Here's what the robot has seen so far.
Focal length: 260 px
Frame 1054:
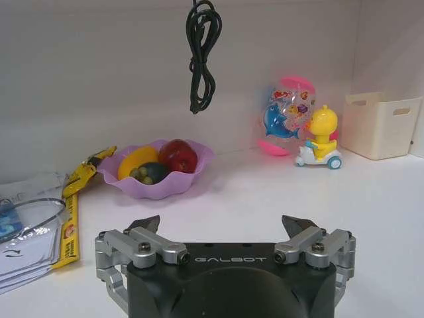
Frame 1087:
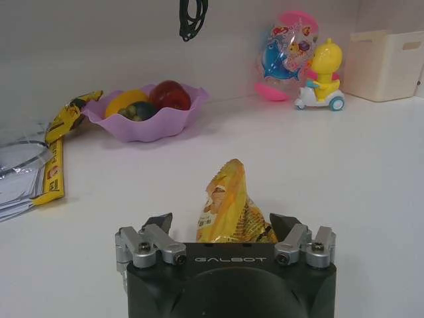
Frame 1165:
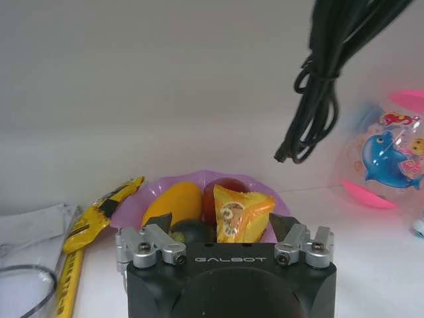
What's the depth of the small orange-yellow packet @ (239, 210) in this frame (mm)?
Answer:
It's roughly 273 mm from the lens.
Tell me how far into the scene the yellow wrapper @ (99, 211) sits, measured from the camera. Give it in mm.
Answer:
I'd say 323 mm.
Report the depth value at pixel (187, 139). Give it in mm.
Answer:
The depth is 407 mm.
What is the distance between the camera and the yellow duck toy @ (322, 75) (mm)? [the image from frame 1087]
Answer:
Depth: 468 mm.
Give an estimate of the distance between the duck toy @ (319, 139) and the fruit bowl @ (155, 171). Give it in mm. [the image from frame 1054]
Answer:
About 320 mm, straight-line.
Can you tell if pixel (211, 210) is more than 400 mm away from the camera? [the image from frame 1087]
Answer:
no
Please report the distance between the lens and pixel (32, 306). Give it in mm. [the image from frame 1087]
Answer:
Pixel (32, 306) sits about 184 mm away.
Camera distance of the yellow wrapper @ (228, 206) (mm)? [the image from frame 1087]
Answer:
The depth is 193 mm.
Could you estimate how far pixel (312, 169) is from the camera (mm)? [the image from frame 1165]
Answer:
452 mm, roughly.
